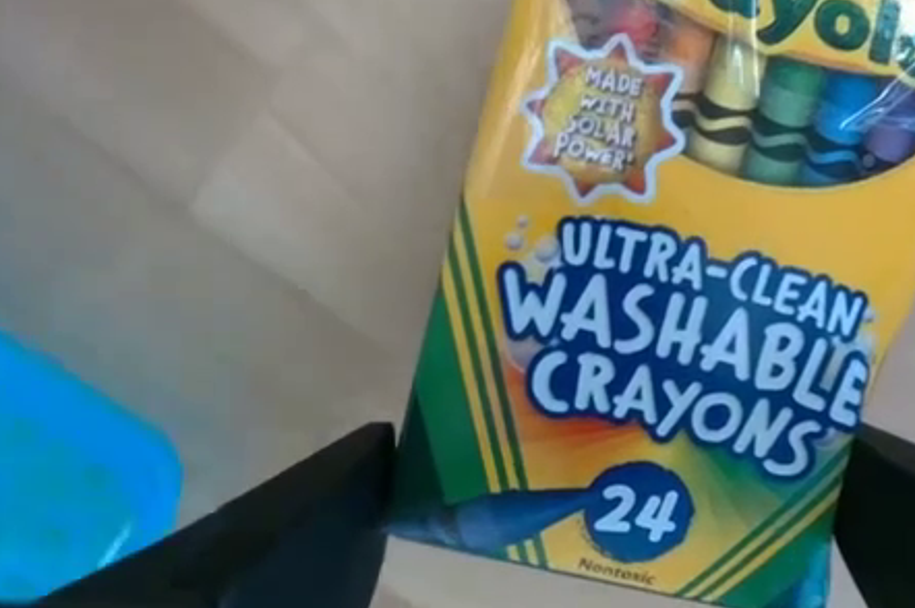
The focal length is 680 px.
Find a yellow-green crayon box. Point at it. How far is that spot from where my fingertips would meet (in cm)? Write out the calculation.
Where the fingertips would meet: at (605, 453), depth ≈ 10.9 cm
Yellow-green crayon box: at (711, 321), depth ≈ 8.9 cm
Forward = object depth - fingertip depth = 8.9 - 10.9 = -2.0 cm
Right of the fingertips ≈ 1.2 cm
Down from the fingertips ≈ -2.1 cm
Distance = sqrt(forward^2 + right^2 + down^2) = sqrt((-2.0)^2 + 1.2^2 + (-2.1)^2) = 3.1 cm
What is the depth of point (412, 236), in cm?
14.7
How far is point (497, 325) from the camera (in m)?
0.09
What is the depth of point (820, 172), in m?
0.09
